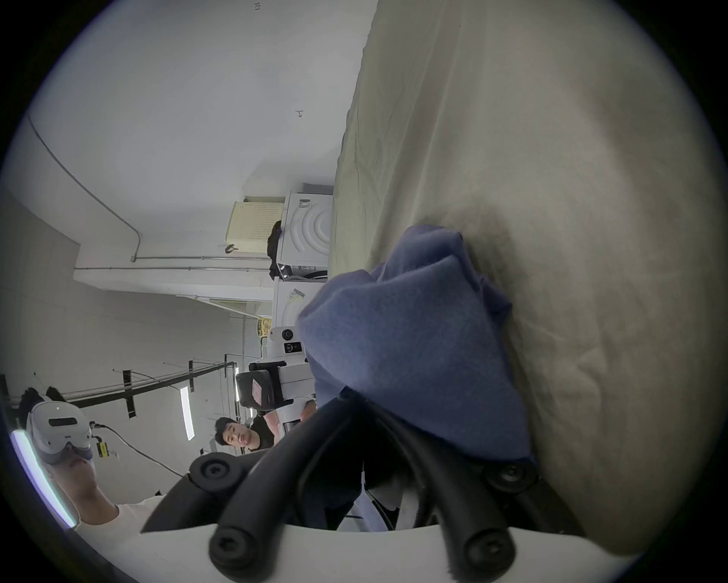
Which is nearer in depth, point (251, 221) or point (269, 130)? Answer: Point (269, 130) is closest.
How far is it from point (249, 274) over to point (269, 130)? Answer: I get 4.9ft.
Compute the depth of point (247, 333) in camera coordinates. Answer: The depth is 17.4ft.
Estimate how far from the lens point (249, 274) is. Answer: 6.7ft, roughly.
What's the distance from my viewpoint to point (394, 441)? Answer: Close to 0.2ft.
Depth to point (460, 325), please. Answer: About 0.2ft.
